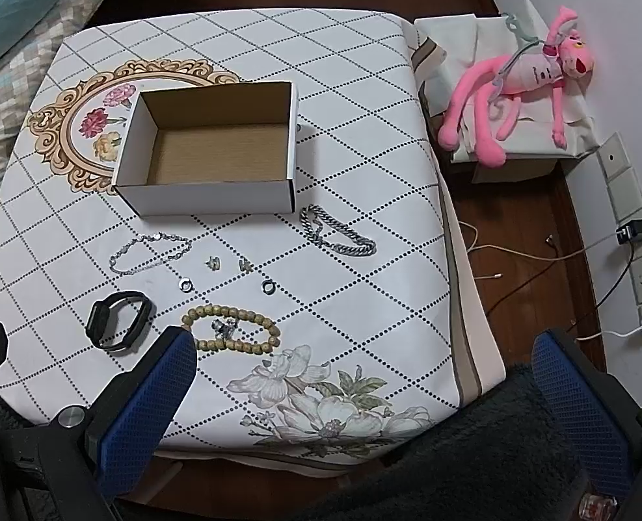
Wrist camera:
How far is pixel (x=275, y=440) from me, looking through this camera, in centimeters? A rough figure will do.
35
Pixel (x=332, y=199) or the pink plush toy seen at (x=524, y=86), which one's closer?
pixel (x=332, y=199)
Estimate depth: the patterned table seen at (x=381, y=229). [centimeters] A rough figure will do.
41
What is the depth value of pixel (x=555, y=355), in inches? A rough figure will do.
4
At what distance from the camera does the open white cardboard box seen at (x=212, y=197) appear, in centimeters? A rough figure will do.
38
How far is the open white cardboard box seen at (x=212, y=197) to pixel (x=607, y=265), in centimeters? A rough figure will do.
80
